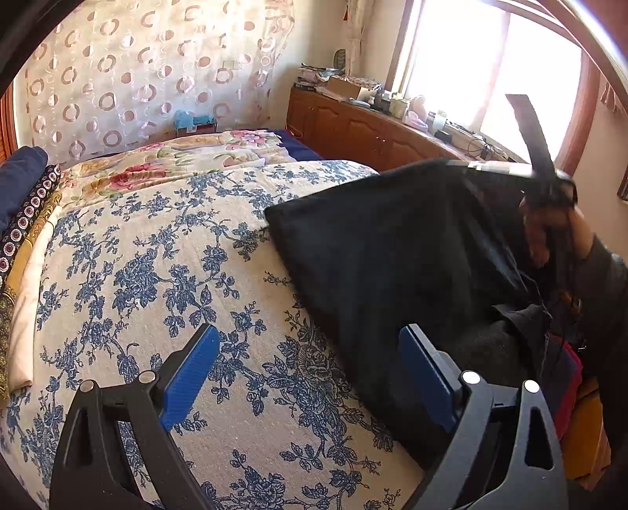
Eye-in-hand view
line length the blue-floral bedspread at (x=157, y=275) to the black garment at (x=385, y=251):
20.1 centimetres
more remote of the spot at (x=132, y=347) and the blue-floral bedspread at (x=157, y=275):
The blue-floral bedspread at (x=157, y=275)
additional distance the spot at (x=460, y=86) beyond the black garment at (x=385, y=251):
83.9 centimetres
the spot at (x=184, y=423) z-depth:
10.9 centimetres
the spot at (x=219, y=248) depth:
21.6 centimetres
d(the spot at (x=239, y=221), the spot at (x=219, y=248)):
4.7 centimetres
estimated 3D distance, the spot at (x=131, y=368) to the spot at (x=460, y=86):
193.8 centimetres
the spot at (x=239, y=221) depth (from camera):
24.9 centimetres
